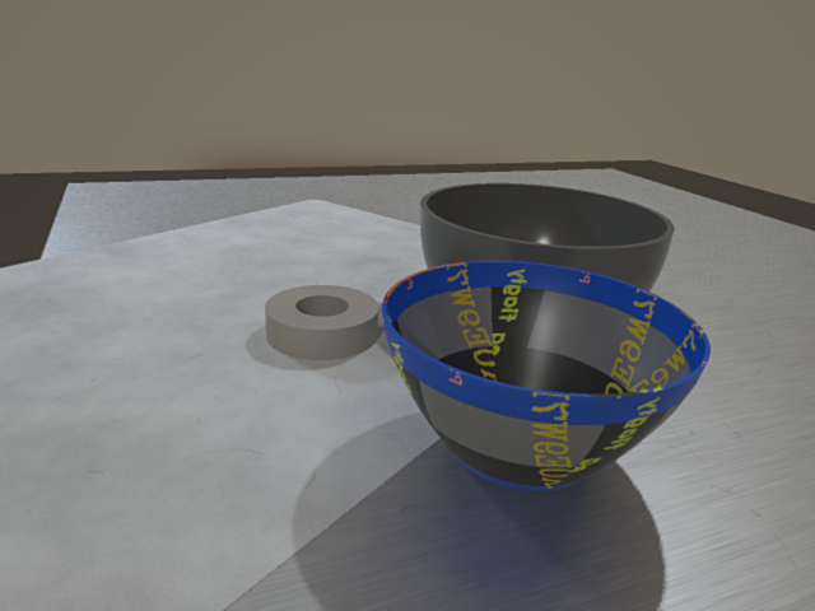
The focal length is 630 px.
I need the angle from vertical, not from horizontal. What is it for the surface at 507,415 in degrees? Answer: approximately 18°
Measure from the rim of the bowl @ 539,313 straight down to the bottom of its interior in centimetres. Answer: approximately 6.0cm
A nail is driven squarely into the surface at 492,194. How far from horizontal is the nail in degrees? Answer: approximately 2°
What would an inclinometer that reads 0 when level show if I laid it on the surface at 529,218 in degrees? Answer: approximately 79°
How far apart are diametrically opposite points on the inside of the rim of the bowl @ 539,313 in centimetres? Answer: approximately 13.0cm
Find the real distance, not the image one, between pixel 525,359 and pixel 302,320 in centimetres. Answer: approximately 12.6cm
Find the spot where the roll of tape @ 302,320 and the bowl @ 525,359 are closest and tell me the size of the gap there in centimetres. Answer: approximately 5.9cm
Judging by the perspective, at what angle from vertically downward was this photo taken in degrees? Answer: approximately 67°
